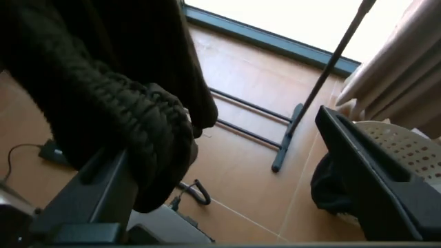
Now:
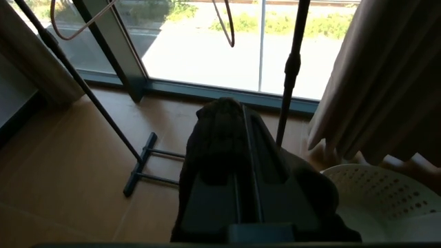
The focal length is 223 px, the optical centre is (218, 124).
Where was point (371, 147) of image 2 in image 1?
[404, 115]
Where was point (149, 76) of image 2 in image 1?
[185, 3]
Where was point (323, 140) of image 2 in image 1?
[354, 99]
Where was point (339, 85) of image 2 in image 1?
[399, 37]
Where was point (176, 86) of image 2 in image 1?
[211, 17]
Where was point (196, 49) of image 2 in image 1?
out of view
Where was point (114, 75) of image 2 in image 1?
out of view
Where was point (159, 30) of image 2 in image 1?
out of view
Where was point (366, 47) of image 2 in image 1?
out of view
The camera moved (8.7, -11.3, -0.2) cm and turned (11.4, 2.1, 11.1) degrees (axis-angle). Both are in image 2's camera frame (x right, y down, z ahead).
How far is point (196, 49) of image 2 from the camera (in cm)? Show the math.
In image 1: out of view, so can't triangulate
Estimated depth ≈ 131.6 cm
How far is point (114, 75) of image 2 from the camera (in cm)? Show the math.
In image 1: out of view, so can't triangulate
Estimated depth ≈ 173.1 cm
